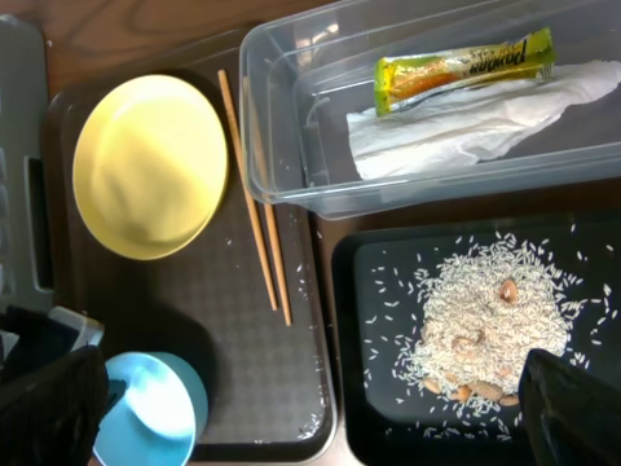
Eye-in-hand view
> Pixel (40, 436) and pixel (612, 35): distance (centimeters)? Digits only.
40.7
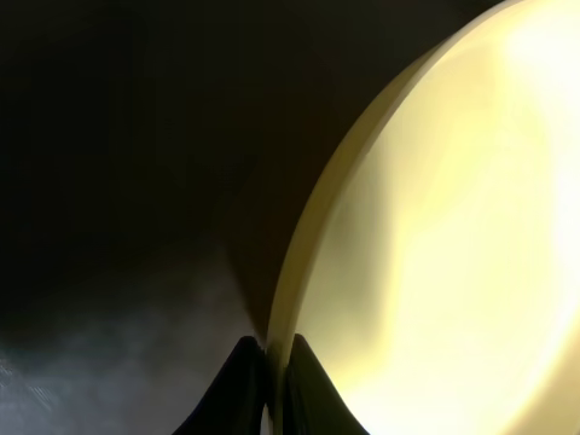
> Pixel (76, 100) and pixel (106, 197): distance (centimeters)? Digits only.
2.4
